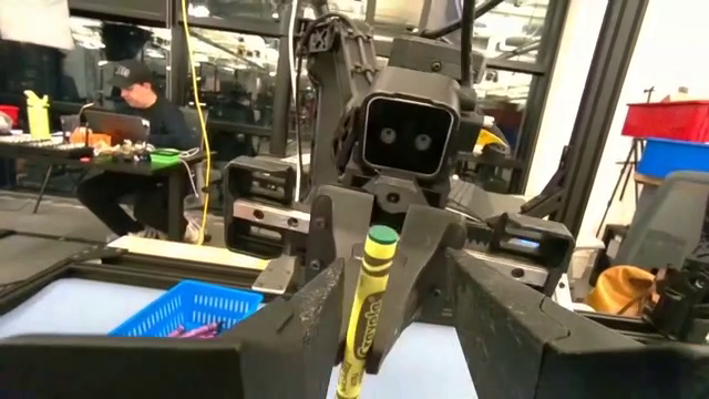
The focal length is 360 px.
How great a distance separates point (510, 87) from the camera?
3.21m

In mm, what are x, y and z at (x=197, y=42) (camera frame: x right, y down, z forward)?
(-1395, -1400, 3106)

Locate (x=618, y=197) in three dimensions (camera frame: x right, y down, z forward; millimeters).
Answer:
(2127, -44, 2894)

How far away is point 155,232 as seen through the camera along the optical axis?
2.19m

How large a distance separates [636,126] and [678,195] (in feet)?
3.25

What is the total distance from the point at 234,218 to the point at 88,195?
2669mm

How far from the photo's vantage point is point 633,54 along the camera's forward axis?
45.1 centimetres

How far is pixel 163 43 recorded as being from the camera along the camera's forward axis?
3.02 meters

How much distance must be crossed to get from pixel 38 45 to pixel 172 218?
209.2cm

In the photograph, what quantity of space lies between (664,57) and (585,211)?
114.54 inches

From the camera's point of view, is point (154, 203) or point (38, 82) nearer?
point (154, 203)

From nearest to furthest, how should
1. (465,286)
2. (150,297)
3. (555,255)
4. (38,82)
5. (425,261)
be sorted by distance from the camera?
(465,286) < (425,261) < (555,255) < (150,297) < (38,82)

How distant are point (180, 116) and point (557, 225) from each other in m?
2.47

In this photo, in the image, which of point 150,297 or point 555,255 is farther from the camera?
point 150,297

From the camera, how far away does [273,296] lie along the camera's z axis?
548 mm

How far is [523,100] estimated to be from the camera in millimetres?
3200

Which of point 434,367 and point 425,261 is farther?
point 434,367

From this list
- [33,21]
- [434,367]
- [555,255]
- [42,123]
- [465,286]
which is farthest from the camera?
[33,21]

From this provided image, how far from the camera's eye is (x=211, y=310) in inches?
18.42

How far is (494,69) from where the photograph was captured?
3225 millimetres

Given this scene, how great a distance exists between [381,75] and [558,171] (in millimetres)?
424

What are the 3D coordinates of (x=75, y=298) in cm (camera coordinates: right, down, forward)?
(-38.8, 13.2, 48.9)

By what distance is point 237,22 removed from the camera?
10.089ft
